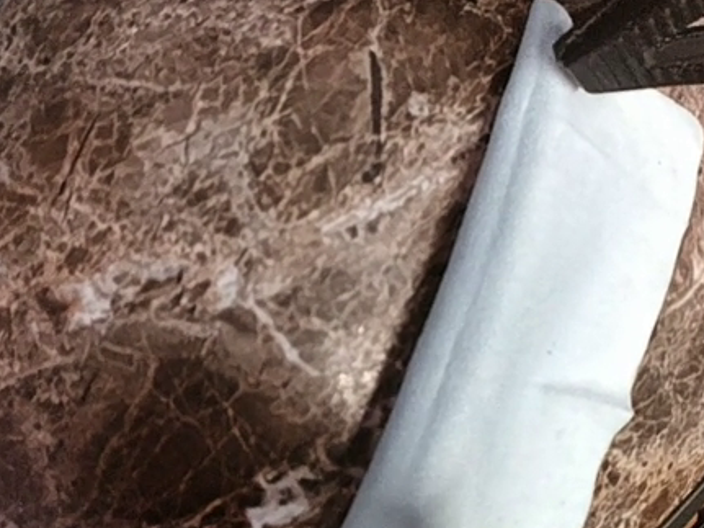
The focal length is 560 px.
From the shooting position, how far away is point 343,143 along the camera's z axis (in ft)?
0.347

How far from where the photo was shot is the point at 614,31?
89mm

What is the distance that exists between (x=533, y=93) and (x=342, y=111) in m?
0.041

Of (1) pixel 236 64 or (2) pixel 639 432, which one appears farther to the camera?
(2) pixel 639 432

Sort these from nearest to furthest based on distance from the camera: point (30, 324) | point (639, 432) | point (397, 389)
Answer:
point (30, 324) → point (397, 389) → point (639, 432)

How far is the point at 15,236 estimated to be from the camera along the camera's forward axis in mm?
89

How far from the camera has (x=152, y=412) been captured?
3.83 inches

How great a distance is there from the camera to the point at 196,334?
0.326ft

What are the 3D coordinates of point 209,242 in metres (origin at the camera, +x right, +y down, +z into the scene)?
(-0.026, -0.004, 0.099)

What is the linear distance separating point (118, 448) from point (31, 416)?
1.8 centimetres

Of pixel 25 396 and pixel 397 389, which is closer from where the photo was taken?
pixel 25 396

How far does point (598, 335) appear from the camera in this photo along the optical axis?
0.123 meters

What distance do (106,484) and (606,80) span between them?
127 millimetres

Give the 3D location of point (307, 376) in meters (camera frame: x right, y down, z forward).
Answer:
(-0.008, 0.022, 0.106)

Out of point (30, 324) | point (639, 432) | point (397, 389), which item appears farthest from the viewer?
point (639, 432)

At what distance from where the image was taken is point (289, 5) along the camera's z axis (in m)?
0.101

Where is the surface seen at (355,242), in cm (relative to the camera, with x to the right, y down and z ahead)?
(0.1, -0.4, 10.7)

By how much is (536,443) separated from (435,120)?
2.97 inches

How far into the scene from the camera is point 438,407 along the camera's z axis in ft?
0.361

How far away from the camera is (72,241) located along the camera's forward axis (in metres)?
0.092

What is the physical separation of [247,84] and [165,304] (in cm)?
4.3

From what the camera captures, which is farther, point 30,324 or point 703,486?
point 703,486

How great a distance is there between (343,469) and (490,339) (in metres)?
0.041
